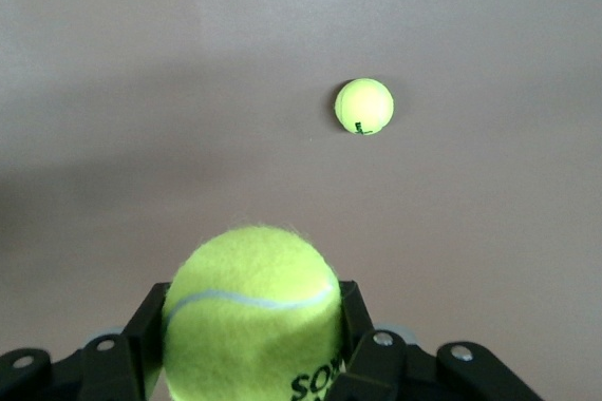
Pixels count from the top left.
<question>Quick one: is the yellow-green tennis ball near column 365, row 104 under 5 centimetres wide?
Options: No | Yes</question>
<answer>No</answer>
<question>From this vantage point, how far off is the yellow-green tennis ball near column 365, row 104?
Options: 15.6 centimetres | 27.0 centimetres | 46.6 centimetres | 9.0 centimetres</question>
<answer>46.6 centimetres</answer>
